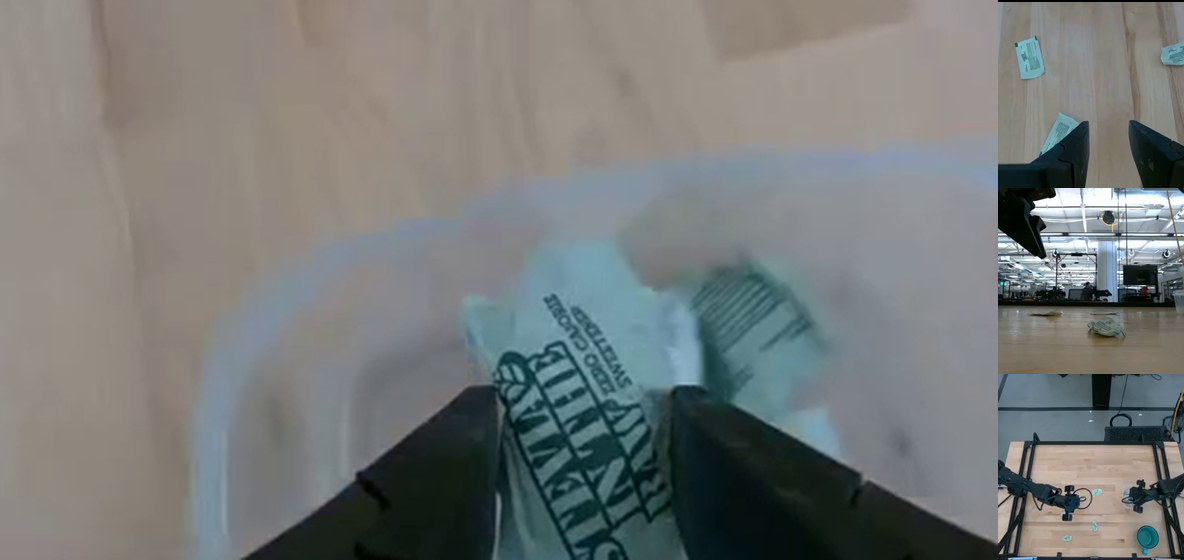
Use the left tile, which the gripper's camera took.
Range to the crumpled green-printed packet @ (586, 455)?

10.8 cm

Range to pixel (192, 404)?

16.1 cm

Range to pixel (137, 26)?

18.1 cm

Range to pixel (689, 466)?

9.3 cm

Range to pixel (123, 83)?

17.8 cm

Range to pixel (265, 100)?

17.5 cm

